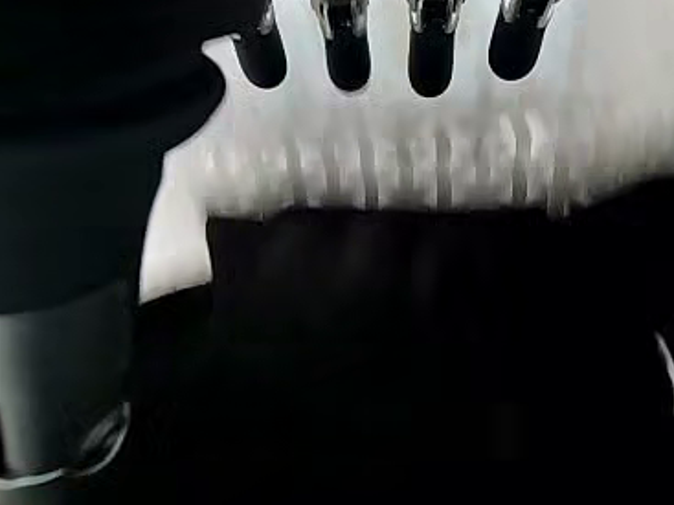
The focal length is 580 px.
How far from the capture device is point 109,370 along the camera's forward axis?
3.84 inches

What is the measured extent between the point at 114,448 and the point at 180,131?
7.5 cm

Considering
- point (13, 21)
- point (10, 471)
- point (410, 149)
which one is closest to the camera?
point (13, 21)

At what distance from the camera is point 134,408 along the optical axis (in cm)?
18.4

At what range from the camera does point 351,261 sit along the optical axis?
0.222m

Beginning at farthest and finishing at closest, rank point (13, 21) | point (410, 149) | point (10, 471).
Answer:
point (410, 149), point (10, 471), point (13, 21)

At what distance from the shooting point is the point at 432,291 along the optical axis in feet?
0.680

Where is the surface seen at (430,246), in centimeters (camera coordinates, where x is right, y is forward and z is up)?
(3.6, 22.0, 0.2)

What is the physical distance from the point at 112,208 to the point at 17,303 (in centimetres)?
1.7

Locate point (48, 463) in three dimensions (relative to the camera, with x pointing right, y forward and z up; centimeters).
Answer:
(-5.0, 10.9, -3.7)

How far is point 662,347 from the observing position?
0.174 meters

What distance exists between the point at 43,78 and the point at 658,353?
0.587 feet

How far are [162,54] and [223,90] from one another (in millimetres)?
14

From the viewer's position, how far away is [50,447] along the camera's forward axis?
105 mm

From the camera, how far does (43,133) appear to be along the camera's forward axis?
57 millimetres

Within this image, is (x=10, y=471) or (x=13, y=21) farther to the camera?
(x=10, y=471)

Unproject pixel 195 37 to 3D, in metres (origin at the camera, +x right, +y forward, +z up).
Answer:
(-0.015, 0.060, 0.022)

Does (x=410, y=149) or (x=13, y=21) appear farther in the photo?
(x=410, y=149)

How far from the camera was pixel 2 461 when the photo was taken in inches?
4.16

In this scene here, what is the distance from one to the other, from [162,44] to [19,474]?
8.9 cm

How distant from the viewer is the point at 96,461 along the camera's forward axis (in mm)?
114
